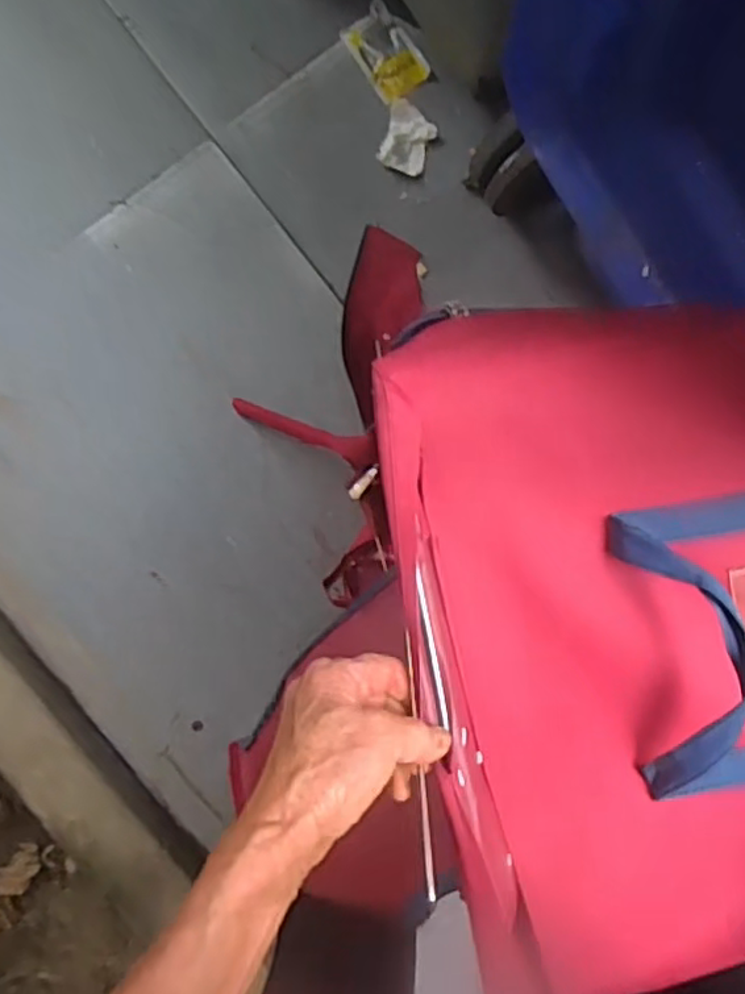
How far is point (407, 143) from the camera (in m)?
1.01
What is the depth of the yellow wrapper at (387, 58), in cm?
101.1
